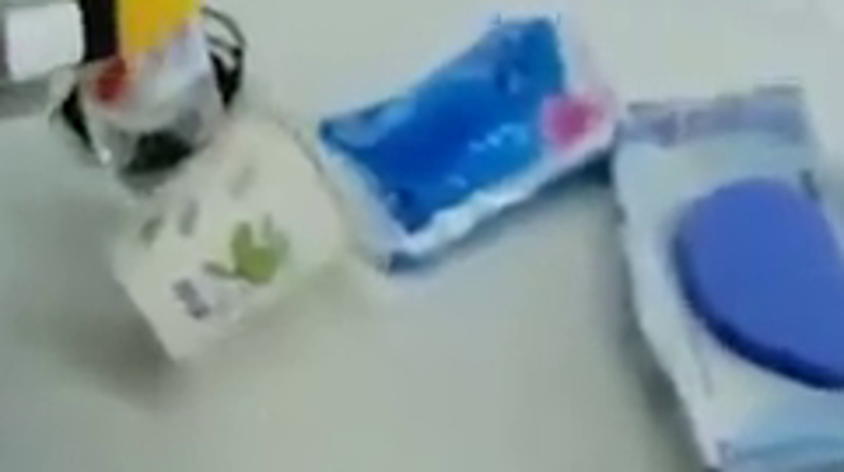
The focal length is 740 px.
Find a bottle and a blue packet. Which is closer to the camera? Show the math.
Bottle: at (152, 106), depth ≈ 27.7 cm
Blue packet: at (439, 159), depth ≈ 32.3 cm
Depths: 27.7 < 32.3
Answer: bottle
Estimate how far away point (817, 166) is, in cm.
31.6
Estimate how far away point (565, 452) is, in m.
0.228
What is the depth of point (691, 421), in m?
0.211
